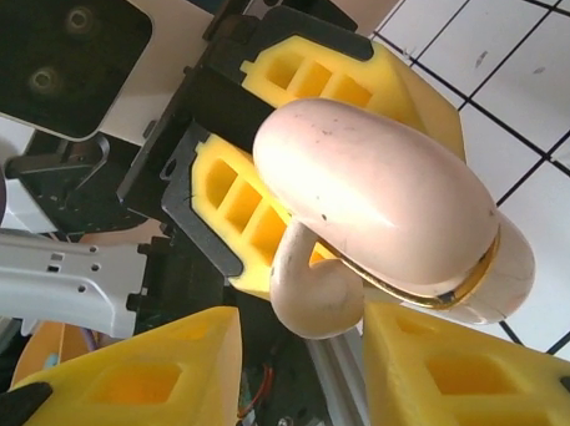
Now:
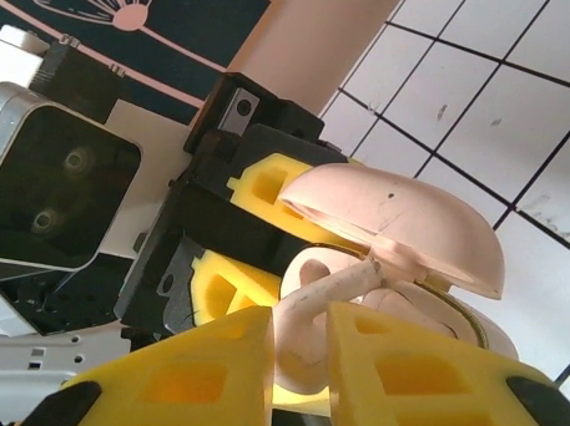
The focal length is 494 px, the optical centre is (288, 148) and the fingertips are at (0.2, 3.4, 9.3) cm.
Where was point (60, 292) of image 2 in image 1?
[81, 189]
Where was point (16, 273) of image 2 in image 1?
[41, 166]
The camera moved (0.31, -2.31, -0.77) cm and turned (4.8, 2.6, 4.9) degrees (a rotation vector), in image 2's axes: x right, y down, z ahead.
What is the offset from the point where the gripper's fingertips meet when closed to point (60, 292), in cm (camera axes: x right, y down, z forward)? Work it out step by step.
Same point in image 1: (81, 189)
Lens distortion: small
Corrected for the turn = (81, 189) rotated by (-4.8, -2.6, -4.9) degrees = (58, 251)
Shift in y = 251 - 292 = -41 px
Pixels from centre = 251 - 148 = 103 px
Depth = (focal length * move down - pixels from centre * move ahead) / shift = (494 * (-2.31) - 103 * (-0.77)) / (-41) = (-1141.14 - (-79.31)) / (-41) = -1061.83 / (-41) = 25.9 cm
Right of the camera: about -12.1 cm
Down from the camera: about 7.6 cm
From the fingertips = (right, down, depth) - fingertips = (-12.1, 7.6, 25.9) - (0.2, 3.4, 9.3) = (-12.3, 4.2, 16.6) cm
Between the fingers? no
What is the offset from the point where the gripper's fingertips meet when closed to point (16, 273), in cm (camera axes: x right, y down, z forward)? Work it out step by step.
Same point in image 1: (41, 166)
Lens distortion: small
Corrected for the turn = (41, 166) rotated by (-4.8, -2.6, -4.9) degrees = (14, 231)
Shift in y = 231 - 273 = -42 px
Pixels from centre = 231 - 148 = 83 px
Depth = (focal length * move down - pixels from centre * move ahead) / shift = (494 * (-2.31) - 83 * (-0.77)) / (-42) = (-1141.14 - (-63.91)) / (-42) = -1077.23 / (-42) = 25.6 cm
Right of the camera: about -14.2 cm
Down from the camera: about 6.6 cm
From the fingertips = (right, down, depth) - fingertips = (-14.2, 6.6, 25.6) - (0.2, 3.4, 9.3) = (-14.4, 3.2, 16.3) cm
Between the fingers? no
